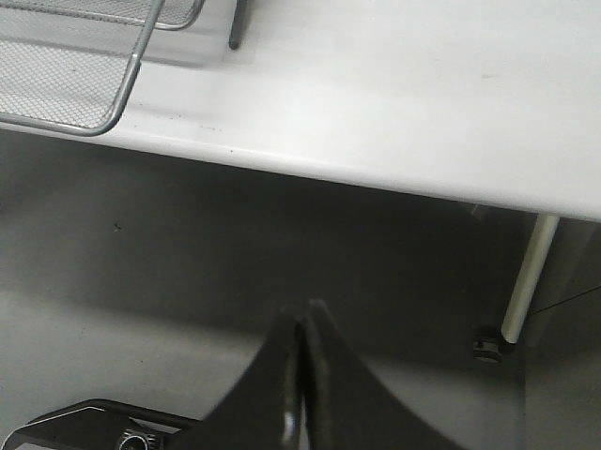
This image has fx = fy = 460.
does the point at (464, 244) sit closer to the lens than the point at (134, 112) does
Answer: No.
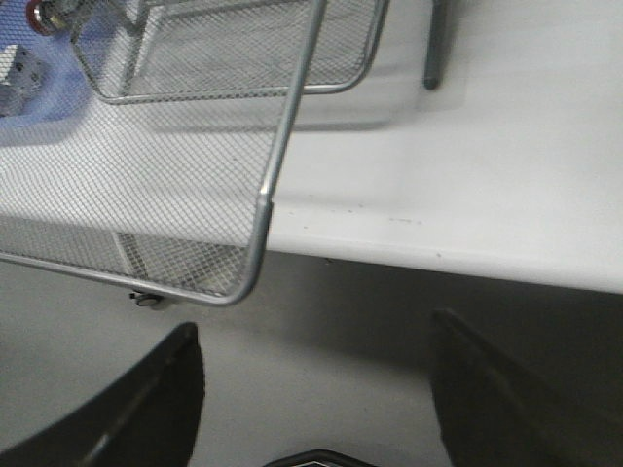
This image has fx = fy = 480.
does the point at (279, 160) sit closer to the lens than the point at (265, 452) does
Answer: Yes.
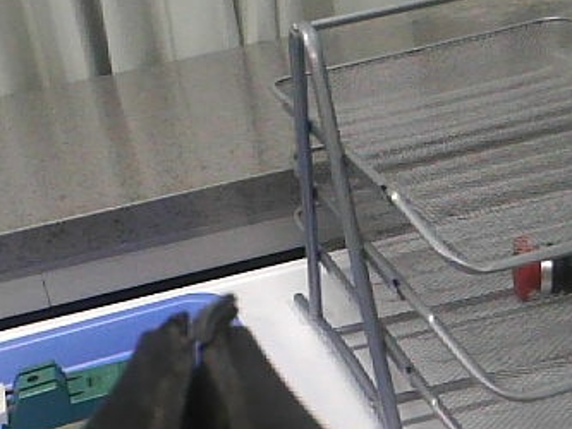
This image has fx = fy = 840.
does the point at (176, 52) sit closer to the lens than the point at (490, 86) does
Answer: No.
